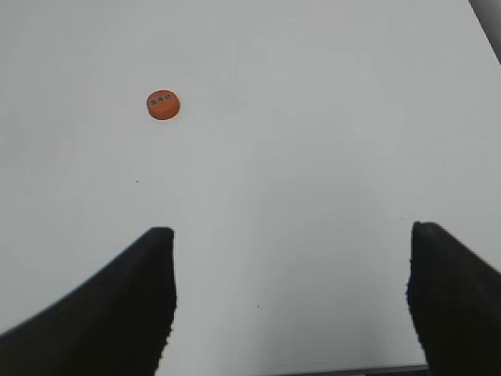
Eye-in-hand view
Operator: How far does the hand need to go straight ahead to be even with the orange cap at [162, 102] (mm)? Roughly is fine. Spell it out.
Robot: three hundred nineteen millimetres
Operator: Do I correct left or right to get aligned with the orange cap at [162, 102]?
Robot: left
